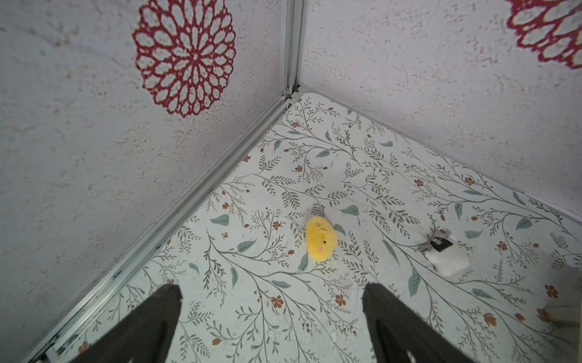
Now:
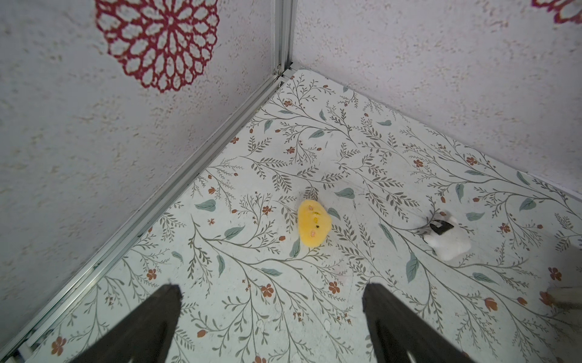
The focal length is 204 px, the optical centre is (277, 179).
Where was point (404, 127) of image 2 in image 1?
[405, 148]
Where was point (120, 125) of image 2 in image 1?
[147, 146]
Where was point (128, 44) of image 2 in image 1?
[159, 79]
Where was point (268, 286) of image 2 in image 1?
[278, 297]
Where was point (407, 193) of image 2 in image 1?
[408, 211]
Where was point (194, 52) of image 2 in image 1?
[213, 81]
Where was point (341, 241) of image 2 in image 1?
[346, 256]
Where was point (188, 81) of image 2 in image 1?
[206, 106]
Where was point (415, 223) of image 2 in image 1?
[416, 239]
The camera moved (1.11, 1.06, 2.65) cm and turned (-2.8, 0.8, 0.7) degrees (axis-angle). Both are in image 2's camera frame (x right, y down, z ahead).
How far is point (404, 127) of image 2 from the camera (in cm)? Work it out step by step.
Match in image 1: (405, 148)
Lens distortion: small
Without the rotation = (405, 148) rotated by (2.8, -0.8, -0.7) degrees = (402, 136)
Disparity in y = 136 - 127 = 9 px, too small to triangulate
Depth by eye ~ 38.7 cm
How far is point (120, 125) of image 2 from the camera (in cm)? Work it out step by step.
Match in image 1: (147, 146)
Lens distortion: small
Without the rotation = (147, 146) rotated by (2.8, -0.8, -0.7) degrees = (141, 137)
Disparity in x = 141 - 120 = 21 px
Pixels from centre = 141 - 277 = -136 px
Depth = (focal length * move right - pixels from centre * move ahead) / disparity = (204 * 1.11 - (-136) * 2.65) / 21 = (226.44 - (-360.4)) / 21 = 586.84 / 21 = 27.9 cm
